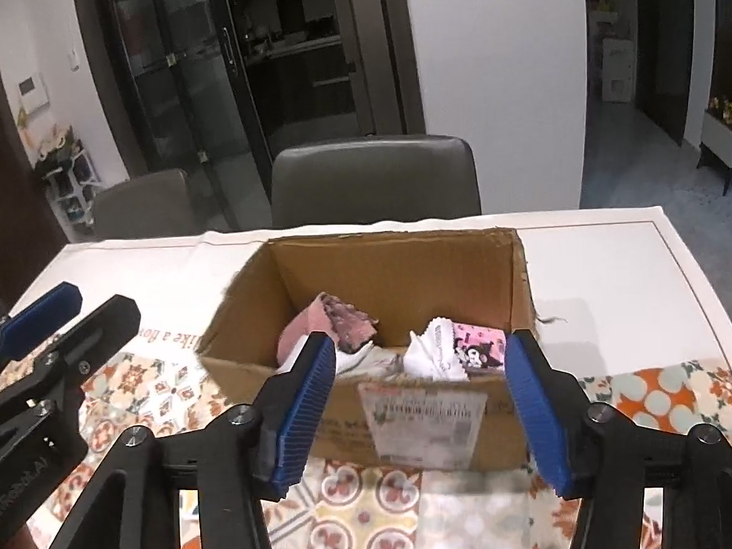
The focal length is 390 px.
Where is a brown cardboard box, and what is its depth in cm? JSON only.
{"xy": [467, 276], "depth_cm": 33.4}
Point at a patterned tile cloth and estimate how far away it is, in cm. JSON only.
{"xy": [366, 541], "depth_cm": 24.0}
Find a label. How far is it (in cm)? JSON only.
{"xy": [418, 425], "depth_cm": 22.8}
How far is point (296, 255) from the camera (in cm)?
34.6
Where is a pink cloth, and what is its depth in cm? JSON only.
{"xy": [327, 313], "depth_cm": 35.0}
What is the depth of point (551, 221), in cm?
55.2
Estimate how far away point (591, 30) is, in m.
2.84
